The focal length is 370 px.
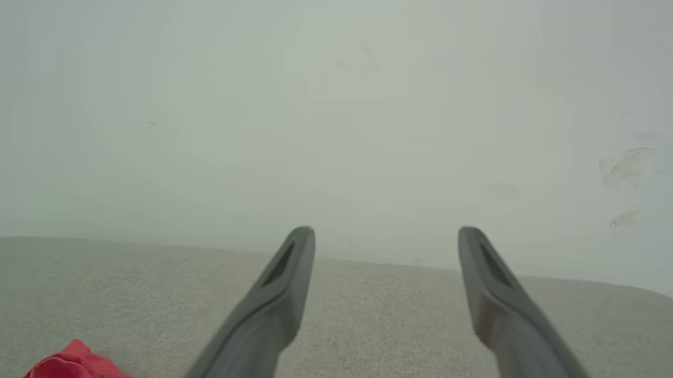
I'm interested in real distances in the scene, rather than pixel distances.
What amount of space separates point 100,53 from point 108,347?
0.590 m

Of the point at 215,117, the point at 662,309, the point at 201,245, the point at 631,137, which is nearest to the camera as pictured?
the point at 662,309

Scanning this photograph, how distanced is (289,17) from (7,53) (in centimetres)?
57.9

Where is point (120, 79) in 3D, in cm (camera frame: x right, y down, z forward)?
(-39.3, -19.9, 72.5)

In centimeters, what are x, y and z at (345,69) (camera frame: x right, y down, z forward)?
(1.5, -19.7, 61.9)

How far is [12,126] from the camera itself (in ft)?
2.695

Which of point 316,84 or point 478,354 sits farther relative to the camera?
point 316,84

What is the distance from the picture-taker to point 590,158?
21.72 inches

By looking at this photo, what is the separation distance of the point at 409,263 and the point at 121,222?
60.9 cm

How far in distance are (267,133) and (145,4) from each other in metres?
0.297

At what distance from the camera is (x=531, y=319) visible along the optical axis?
69 mm

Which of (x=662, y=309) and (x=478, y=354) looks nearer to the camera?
(x=478, y=354)

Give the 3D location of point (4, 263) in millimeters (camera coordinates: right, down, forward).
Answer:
(-452, 103, 527)

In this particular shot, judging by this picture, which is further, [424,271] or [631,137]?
[631,137]

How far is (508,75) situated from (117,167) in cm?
75.2

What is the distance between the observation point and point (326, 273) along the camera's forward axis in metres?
0.463

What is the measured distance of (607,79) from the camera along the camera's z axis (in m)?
0.520

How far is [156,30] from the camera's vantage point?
683mm

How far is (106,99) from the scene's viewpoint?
0.744m

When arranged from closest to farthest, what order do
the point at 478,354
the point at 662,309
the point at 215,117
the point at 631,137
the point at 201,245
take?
the point at 478,354, the point at 662,309, the point at 631,137, the point at 215,117, the point at 201,245

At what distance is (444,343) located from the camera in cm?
31.8

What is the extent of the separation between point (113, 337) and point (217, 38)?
1.640ft

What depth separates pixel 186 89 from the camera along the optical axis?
27.43 inches
